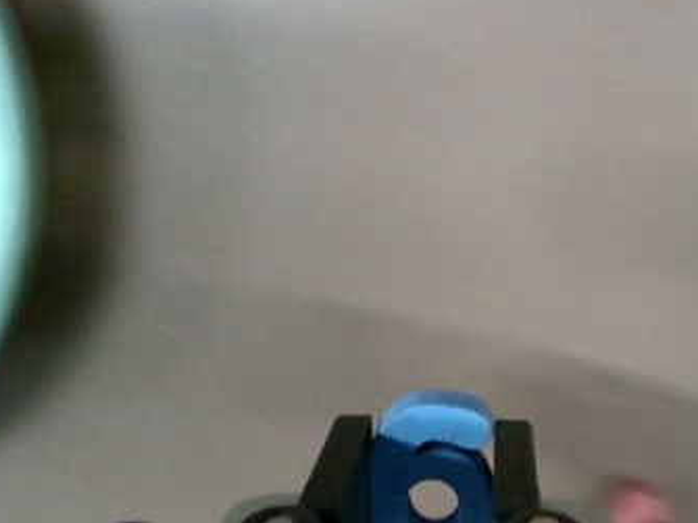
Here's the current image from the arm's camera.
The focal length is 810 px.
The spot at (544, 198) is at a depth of 198 mm.
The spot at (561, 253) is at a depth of 200 mm.
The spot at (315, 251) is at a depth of 219 mm.
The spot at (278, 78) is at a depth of 211 mm.
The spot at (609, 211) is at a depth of 193 mm.
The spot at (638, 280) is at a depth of 195 mm.
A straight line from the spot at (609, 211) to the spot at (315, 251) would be 78 mm long.
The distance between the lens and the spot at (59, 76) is 229 mm.
